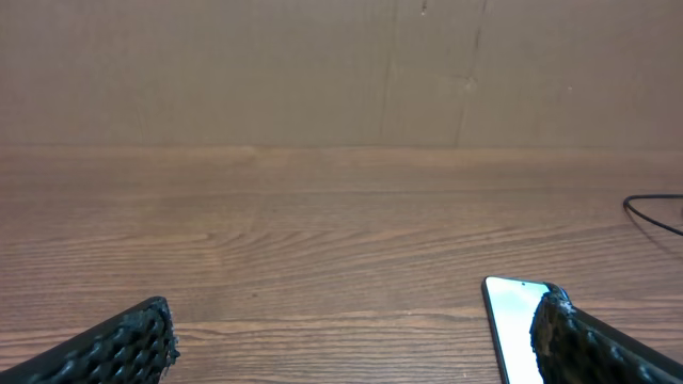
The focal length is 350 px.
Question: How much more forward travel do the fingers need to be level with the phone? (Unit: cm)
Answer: The approach-axis offset between the TCP and the phone is 18 cm.

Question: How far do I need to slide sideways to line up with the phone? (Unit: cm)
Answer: The side-to-side move that centers the gripper on the phone is 16 cm to the right.

